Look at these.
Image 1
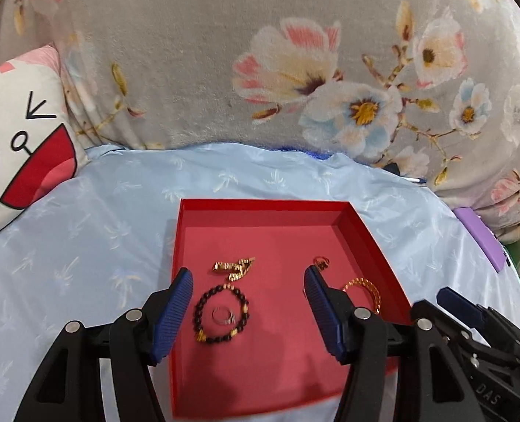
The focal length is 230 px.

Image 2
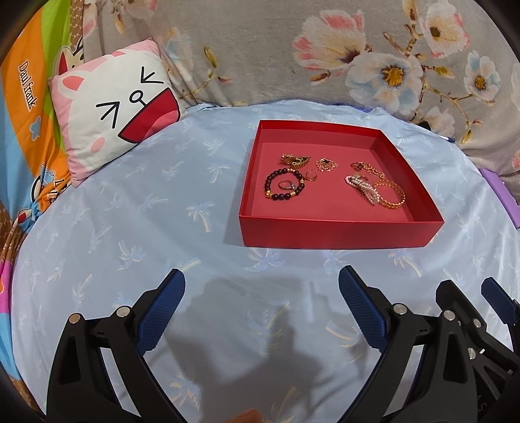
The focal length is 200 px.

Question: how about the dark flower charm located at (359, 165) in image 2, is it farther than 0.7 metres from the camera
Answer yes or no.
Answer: no

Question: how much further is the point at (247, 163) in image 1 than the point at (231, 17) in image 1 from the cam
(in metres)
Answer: 0.152

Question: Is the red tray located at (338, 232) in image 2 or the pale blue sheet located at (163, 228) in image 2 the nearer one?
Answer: red tray

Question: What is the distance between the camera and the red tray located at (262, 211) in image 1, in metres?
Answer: 0.307

